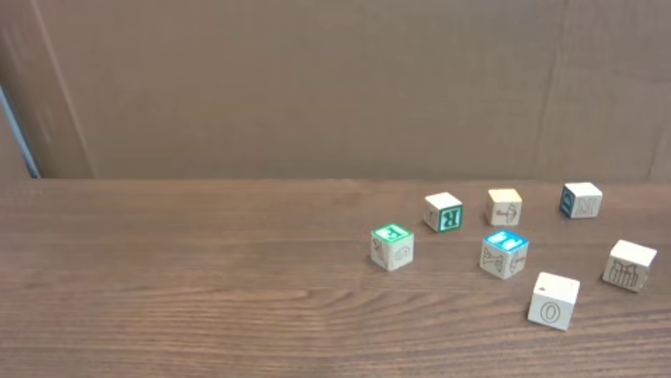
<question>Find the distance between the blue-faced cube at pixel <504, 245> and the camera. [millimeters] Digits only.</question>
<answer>403</answer>
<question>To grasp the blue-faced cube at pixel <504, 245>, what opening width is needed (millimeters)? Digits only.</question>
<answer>39</answer>
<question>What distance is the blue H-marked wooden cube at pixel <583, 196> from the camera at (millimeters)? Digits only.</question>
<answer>481</answer>
